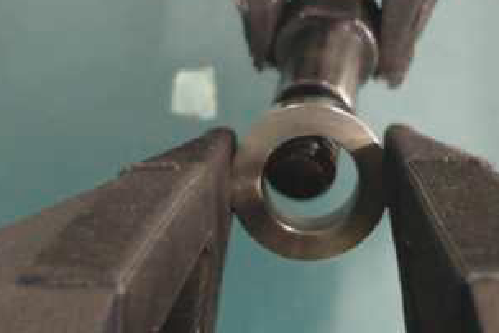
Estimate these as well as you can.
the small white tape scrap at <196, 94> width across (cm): 1.2
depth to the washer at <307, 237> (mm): 161
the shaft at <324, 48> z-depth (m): 0.162
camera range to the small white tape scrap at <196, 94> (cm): 27.2
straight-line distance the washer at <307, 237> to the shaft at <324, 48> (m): 0.029
